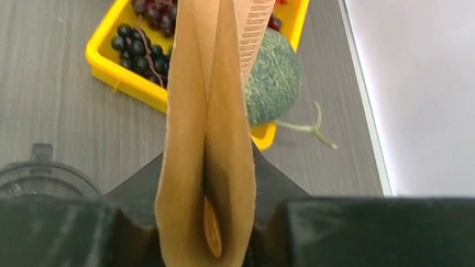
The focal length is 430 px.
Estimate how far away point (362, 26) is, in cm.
78.5
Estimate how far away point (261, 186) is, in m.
0.088
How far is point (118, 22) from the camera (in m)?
0.522
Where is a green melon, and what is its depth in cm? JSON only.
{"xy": [272, 90], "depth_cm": 46.4}
